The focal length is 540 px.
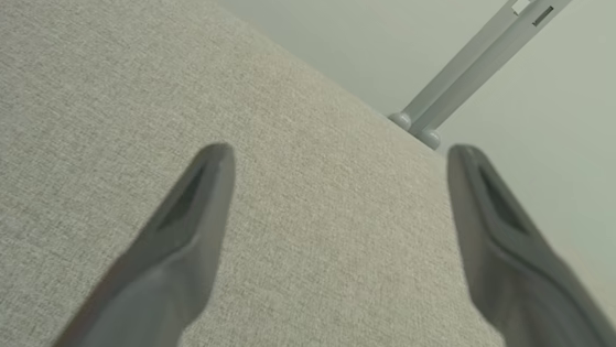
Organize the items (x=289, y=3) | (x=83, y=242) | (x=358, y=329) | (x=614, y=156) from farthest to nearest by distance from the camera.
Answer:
(x=614, y=156), (x=289, y=3), (x=358, y=329), (x=83, y=242)

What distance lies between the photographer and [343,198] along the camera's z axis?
0.339 metres

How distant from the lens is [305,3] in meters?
0.676

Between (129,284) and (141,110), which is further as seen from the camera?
(141,110)

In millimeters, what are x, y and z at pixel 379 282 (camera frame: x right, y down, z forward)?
(41, 61, 309)

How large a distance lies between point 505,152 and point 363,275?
576 millimetres

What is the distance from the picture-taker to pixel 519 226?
0.288 feet

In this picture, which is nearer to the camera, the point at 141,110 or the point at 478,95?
the point at 141,110

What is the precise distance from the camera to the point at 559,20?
0.670 metres

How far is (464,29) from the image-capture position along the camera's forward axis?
27.00 inches

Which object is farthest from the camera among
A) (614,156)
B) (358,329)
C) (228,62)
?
(614,156)

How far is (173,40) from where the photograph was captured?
1.130 ft

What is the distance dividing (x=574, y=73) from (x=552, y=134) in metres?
0.103

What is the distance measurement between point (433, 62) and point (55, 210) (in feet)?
1.948

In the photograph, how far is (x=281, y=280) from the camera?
266mm

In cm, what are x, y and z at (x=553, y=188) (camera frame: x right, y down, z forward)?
(39.2, 2.4, 84.2)

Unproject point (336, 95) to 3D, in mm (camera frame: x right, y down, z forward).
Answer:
(24, -64, 431)

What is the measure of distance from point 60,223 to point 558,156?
29.87 inches

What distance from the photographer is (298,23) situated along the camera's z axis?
695 mm

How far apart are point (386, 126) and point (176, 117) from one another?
0.204m

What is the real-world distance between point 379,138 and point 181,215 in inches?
13.59

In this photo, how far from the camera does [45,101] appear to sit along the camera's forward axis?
0.817ft

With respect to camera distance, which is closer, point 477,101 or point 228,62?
point 228,62
